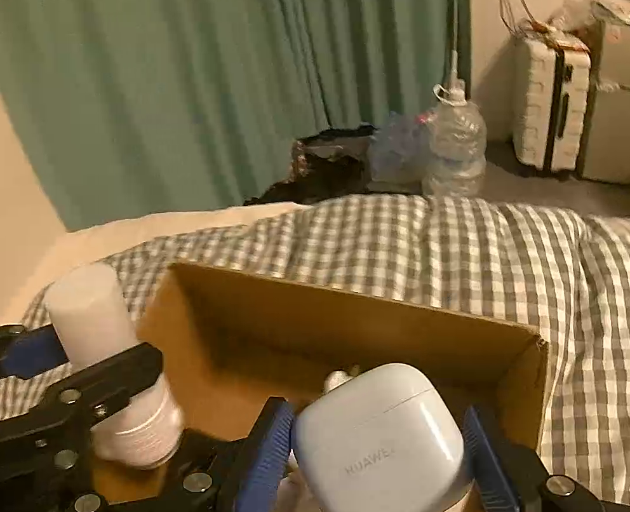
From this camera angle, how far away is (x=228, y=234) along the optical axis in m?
0.47

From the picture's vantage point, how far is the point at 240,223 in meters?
0.55

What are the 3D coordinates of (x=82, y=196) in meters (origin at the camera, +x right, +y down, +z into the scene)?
(-0.559, -0.153, 0.806)

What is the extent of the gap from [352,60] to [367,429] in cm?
209.0

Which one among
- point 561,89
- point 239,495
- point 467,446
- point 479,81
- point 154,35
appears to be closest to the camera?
point 239,495

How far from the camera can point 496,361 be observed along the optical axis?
0.632 feet

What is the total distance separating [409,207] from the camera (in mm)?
400

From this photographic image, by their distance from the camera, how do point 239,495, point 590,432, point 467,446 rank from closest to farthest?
point 239,495 → point 467,446 → point 590,432

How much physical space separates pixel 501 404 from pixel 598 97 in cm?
163.6

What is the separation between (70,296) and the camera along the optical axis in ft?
0.44

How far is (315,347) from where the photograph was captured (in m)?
0.25

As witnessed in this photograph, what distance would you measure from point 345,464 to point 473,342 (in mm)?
119

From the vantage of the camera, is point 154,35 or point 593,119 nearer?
point 154,35

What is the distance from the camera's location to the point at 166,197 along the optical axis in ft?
3.70

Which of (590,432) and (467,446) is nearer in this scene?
(467,446)

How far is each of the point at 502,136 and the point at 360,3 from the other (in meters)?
1.03

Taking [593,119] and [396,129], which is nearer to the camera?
[593,119]

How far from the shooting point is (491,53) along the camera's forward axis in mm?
1605

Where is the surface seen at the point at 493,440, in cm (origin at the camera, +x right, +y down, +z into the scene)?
(4.4, 4.6, 8.2)

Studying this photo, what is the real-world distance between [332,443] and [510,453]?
0.05 meters

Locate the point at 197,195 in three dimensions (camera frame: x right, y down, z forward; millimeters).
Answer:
(-402, -210, 1283)

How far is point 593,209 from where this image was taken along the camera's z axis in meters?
1.33

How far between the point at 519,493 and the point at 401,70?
2054mm
